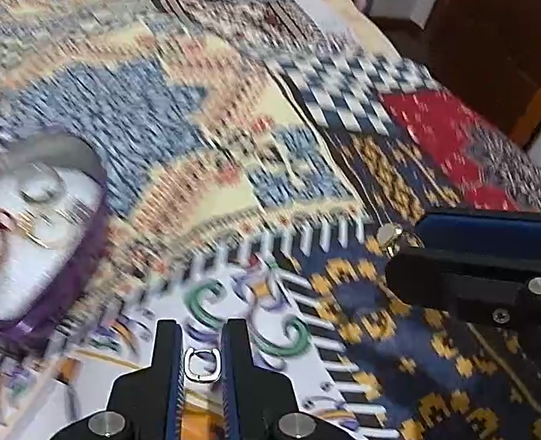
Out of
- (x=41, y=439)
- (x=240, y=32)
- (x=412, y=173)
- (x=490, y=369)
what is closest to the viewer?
(x=41, y=439)

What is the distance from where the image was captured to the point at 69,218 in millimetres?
190

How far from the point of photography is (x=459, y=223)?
0.144 metres

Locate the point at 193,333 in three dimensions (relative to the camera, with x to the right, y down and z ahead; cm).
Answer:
(-2.7, 4.1, 16.2)

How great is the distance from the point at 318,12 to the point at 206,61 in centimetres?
34.5

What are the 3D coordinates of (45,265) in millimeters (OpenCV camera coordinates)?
(-90, 19, 171)

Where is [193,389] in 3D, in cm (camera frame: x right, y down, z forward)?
(-2.5, 5.7, 14.8)

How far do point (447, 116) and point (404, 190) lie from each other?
123 millimetres

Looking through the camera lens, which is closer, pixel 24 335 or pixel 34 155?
pixel 24 335

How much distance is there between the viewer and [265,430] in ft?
0.268

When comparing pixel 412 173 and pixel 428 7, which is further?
pixel 428 7

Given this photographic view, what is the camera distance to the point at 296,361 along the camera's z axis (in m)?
0.165

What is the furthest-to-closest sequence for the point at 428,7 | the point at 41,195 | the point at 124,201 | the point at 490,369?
the point at 428,7, the point at 124,201, the point at 41,195, the point at 490,369

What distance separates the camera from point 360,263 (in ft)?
0.668

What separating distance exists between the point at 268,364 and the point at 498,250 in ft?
0.290

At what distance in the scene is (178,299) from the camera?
0.172 meters

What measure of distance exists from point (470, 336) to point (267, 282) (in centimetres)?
9.1

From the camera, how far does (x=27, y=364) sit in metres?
0.168

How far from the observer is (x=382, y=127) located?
0.311 m

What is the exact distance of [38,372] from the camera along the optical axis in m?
0.166

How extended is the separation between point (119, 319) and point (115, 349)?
0.015 metres

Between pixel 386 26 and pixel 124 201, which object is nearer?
pixel 124 201

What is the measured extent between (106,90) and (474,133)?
276mm
